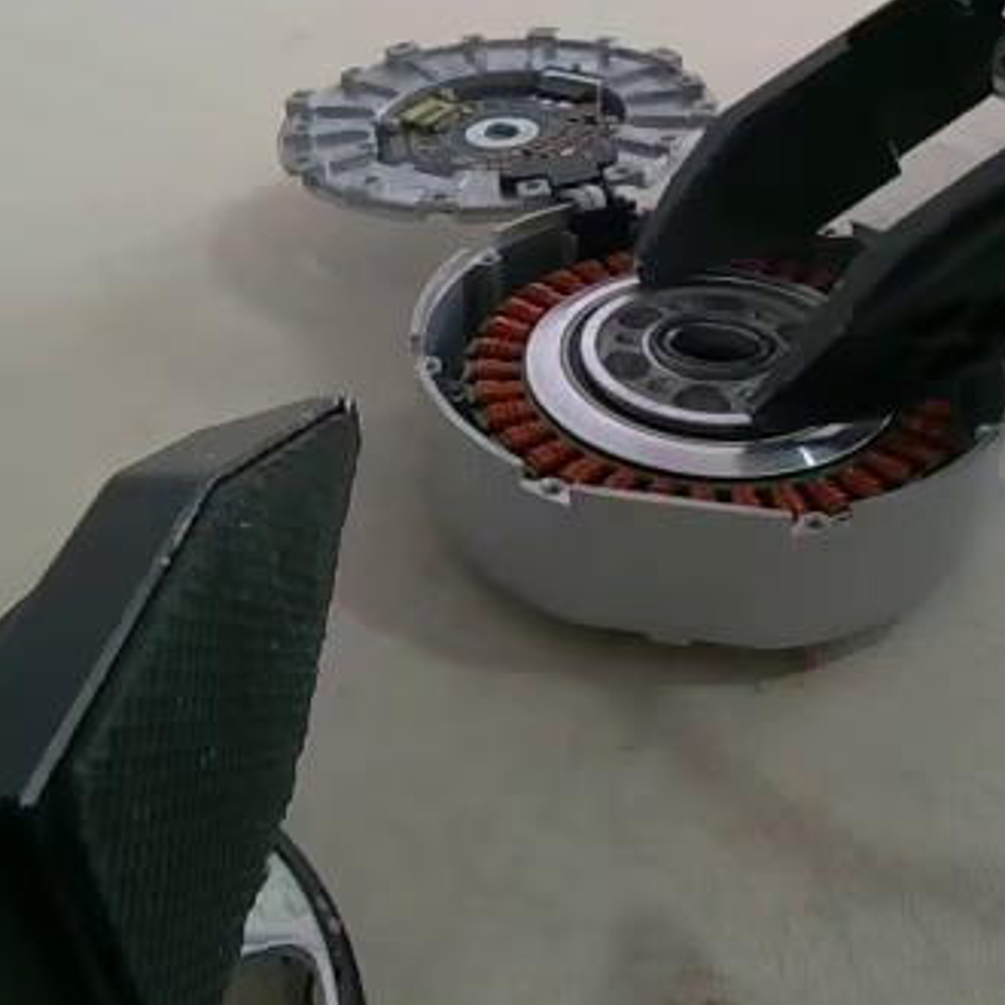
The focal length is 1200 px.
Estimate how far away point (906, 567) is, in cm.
17.3
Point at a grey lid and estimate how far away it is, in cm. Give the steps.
Location: (479, 126)
Edges: (282, 150), (711, 102)
Size in pixels = √((711 - 282)² + (150 - 102)²) = 432 px
True size ≈ 9.7 cm
Depth = focal length × true size / size in pixels = 1200 × 9.7 / 432 = 26.9 cm
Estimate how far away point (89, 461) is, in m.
0.206
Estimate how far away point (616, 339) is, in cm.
19.7
